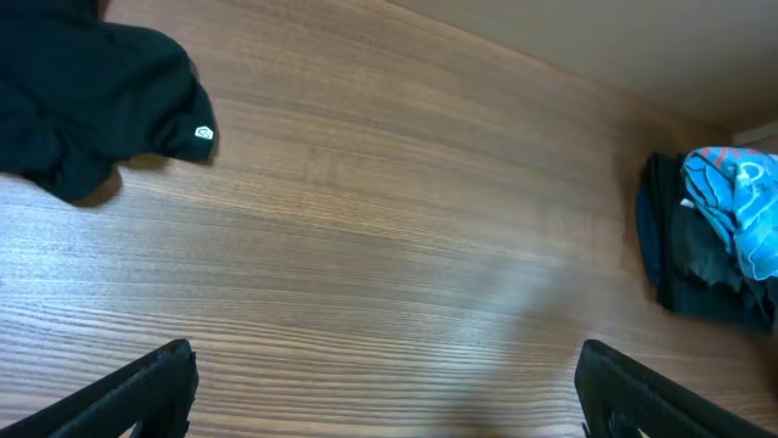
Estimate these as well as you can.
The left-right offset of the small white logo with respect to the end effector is 0.21 meters left.
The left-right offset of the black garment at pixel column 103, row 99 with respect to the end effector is 0.29 meters left.
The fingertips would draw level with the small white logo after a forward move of 0.37 meters.
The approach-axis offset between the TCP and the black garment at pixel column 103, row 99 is 0.33 meters.
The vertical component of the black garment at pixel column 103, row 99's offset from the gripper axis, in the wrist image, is 0.01 meters up.
